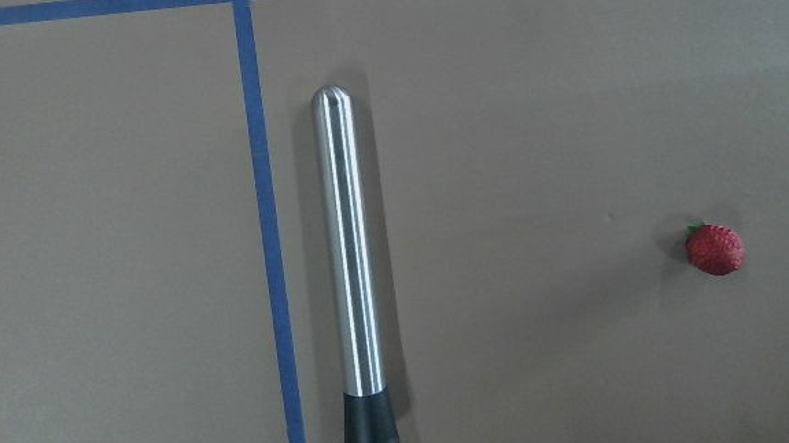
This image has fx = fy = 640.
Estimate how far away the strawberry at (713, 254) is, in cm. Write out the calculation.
Physical span ≈ 2.9 cm
Opposite edges: (709, 273), (721, 227)
Span in pixels = sqrt((721 - 709)^2 + (273 - 227)^2) = 48 px
Depth = focal length * physical span / span in pixels = 640 * 2.9 / 48 = 38.7 cm
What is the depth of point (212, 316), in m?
0.365
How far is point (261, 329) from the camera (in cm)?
36.9
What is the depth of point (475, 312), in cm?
38.4
